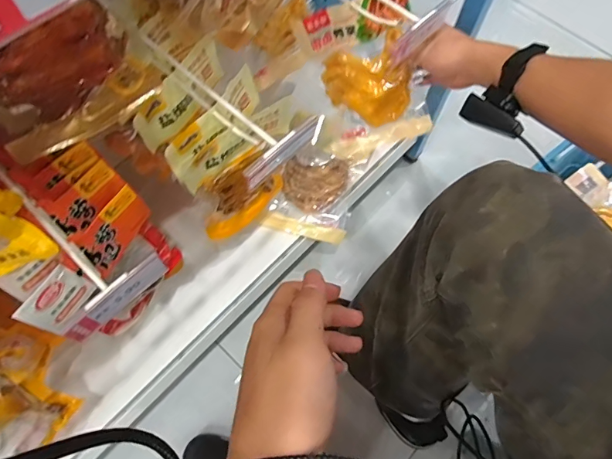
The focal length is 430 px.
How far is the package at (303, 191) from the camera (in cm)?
77.8
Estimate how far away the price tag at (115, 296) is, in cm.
38.6
